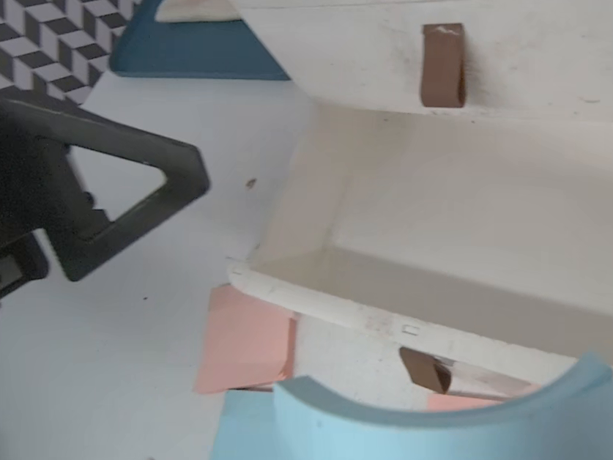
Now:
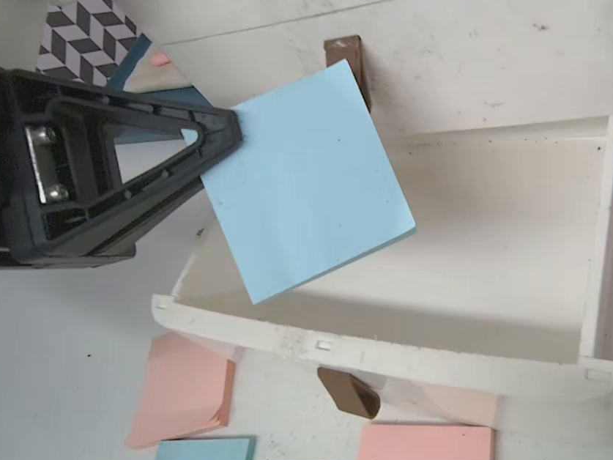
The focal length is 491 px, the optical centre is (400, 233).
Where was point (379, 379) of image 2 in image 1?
[463, 364]
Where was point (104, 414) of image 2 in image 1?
[169, 358]
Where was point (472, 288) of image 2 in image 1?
[538, 272]
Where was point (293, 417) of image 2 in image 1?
[358, 379]
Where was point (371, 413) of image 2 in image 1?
[444, 388]
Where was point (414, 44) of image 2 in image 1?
[519, 37]
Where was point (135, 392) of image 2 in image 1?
[199, 341]
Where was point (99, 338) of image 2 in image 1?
[157, 284]
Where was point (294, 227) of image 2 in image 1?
moved
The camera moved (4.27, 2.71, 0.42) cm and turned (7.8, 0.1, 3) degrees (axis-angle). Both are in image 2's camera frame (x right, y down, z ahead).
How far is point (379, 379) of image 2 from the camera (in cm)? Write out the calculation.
Same point in image 1: (463, 364)
Lens distortion: small, but non-square pixels can throw off triangulation
Depth ~ 22.2 cm
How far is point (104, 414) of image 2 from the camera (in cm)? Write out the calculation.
Same point in image 1: (169, 358)
Lens distortion: small, but non-square pixels can throw off triangulation
Depth ~ 35.4 cm
